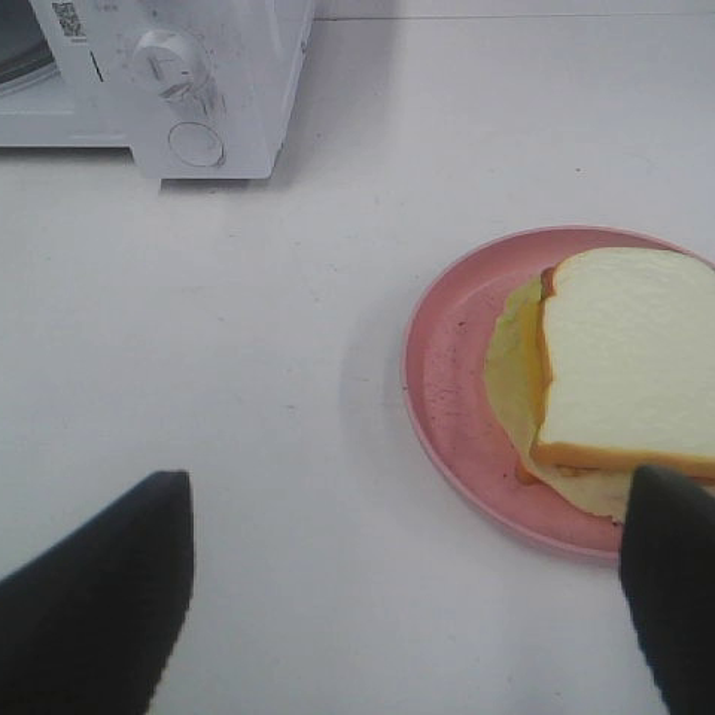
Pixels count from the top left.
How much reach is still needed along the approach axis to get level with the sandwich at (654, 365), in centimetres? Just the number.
23.4
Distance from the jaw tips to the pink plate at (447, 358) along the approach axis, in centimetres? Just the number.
29.7
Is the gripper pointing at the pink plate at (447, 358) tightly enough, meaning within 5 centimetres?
no
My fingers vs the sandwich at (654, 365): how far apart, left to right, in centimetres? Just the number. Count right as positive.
+12.7
